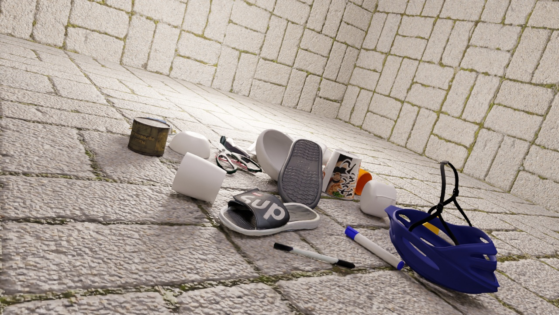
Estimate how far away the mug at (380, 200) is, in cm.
107.1
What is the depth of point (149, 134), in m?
0.962
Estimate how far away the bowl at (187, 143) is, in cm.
111.9
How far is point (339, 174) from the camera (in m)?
1.126
